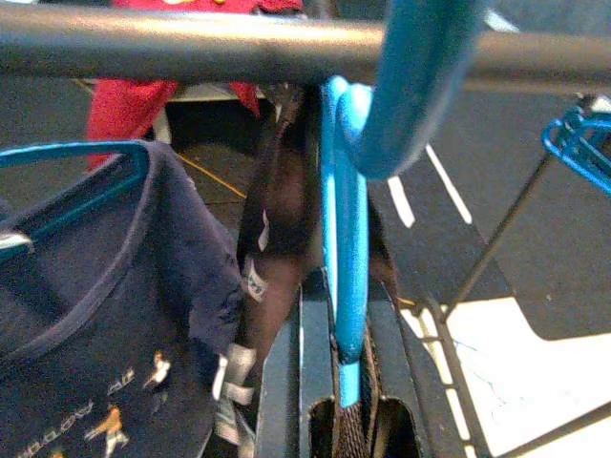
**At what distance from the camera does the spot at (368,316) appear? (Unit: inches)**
3.2 inches from the camera.

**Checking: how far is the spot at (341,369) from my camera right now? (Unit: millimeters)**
77 millimeters or so.

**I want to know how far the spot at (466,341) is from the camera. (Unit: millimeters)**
Approximately 970 millimeters.

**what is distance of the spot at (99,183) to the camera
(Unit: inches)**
Somewhere near 10.5 inches.

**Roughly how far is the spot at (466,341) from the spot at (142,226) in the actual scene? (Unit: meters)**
Best guess: 0.909 meters.

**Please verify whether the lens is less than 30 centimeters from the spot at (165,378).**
no

